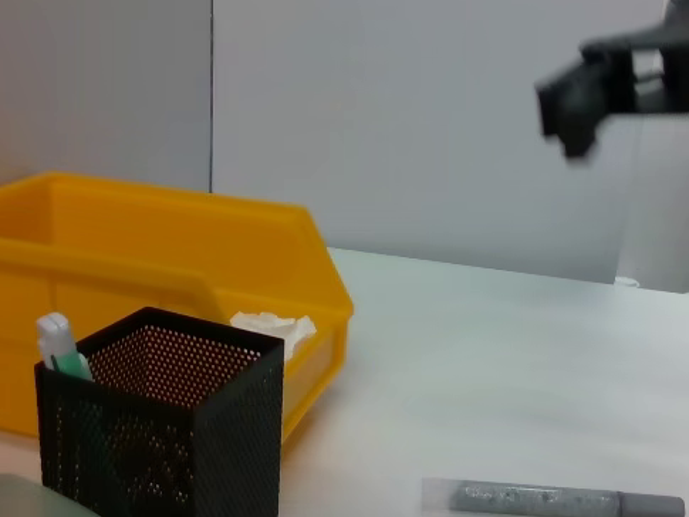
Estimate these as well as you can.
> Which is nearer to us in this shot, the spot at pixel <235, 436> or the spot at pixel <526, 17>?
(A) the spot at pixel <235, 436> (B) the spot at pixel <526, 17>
A
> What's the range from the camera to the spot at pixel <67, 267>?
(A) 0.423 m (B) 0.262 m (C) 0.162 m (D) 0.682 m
A
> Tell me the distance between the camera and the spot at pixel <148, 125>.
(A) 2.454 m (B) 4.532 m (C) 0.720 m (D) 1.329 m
C
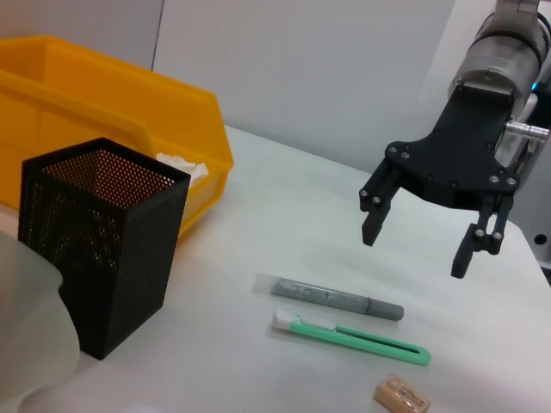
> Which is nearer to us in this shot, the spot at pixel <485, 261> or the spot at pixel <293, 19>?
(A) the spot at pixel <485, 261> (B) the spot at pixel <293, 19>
A
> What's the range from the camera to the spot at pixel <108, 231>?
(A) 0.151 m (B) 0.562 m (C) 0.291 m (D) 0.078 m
C
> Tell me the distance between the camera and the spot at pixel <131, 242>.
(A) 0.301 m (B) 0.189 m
A
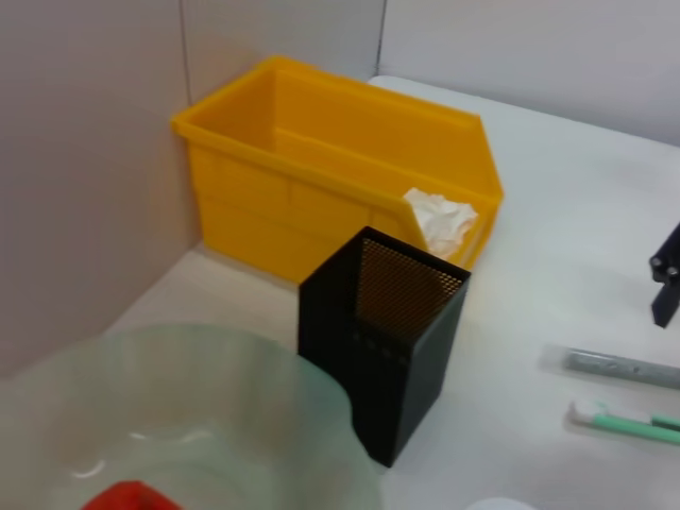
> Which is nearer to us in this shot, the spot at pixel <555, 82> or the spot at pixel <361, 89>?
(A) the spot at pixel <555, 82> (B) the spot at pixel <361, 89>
B
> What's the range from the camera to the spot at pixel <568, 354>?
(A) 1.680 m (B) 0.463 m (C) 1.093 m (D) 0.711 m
B
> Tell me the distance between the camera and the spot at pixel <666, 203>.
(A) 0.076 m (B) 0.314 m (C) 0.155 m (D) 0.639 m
D
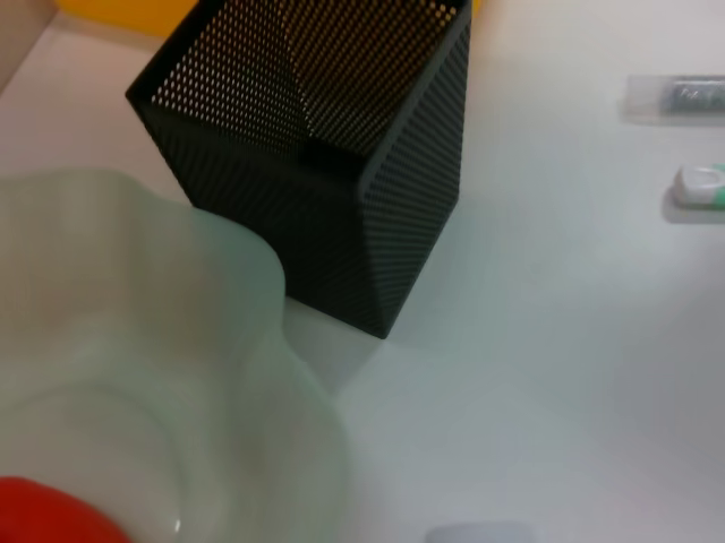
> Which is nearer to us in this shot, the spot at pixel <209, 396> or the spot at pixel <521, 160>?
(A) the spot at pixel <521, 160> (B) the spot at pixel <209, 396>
B
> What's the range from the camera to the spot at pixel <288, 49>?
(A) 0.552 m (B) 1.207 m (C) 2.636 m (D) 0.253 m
D
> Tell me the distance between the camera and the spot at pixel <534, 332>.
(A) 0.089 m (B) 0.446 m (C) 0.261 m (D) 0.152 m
C
